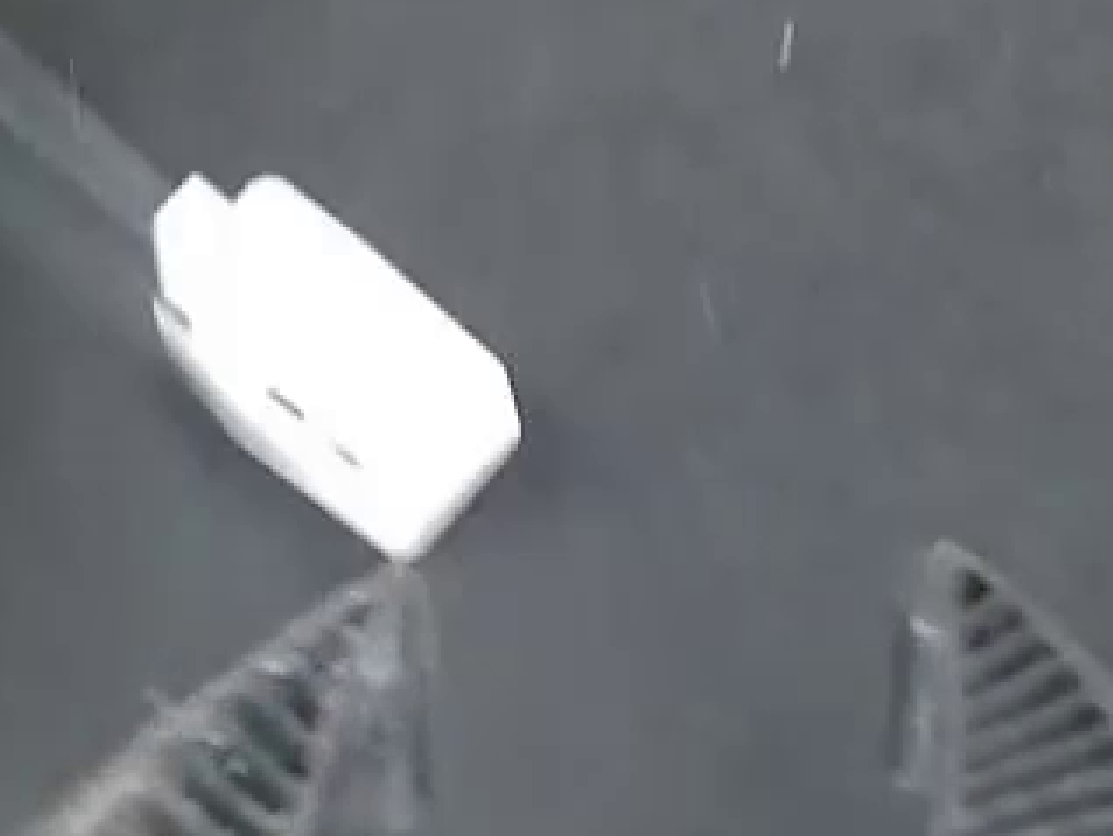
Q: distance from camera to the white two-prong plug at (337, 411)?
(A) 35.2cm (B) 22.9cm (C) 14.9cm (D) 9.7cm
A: (B)
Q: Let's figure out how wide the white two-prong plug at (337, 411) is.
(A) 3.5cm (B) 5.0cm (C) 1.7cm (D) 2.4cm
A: (A)
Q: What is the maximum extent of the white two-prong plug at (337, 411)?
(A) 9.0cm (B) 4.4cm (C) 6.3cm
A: (C)
